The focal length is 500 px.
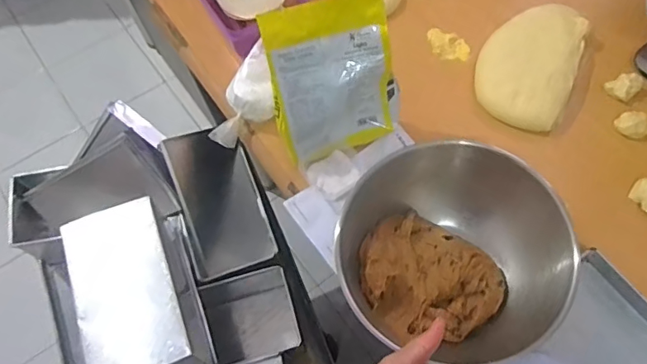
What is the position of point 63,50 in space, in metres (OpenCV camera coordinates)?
(-0.914, -0.461, 1.861)

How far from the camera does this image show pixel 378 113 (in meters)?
0.709

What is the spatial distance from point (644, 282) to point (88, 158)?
0.861 meters

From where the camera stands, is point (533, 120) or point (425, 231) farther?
point (533, 120)

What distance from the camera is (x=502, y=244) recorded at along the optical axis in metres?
0.597

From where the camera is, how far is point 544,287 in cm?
56.1

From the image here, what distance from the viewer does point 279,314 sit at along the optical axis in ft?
2.836

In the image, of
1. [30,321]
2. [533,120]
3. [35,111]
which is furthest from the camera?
[35,111]

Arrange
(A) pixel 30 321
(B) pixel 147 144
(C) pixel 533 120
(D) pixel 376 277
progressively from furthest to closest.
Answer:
(A) pixel 30 321, (B) pixel 147 144, (C) pixel 533 120, (D) pixel 376 277

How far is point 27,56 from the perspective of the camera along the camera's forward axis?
1863 millimetres

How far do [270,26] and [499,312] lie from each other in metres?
0.438

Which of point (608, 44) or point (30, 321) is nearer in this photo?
point (608, 44)

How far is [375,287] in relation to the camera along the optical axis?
0.574 m

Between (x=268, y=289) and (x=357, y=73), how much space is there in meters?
0.432

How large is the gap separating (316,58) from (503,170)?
265 millimetres

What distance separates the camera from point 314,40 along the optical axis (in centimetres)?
61.8

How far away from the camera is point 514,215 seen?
57.1 centimetres

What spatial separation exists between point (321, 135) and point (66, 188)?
1.536ft

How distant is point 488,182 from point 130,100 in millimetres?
1467

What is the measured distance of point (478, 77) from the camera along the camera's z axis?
742 millimetres

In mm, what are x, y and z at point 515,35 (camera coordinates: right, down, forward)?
(289, -217, 734)

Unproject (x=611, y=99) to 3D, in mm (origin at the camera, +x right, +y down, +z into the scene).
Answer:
(434, -123, 723)
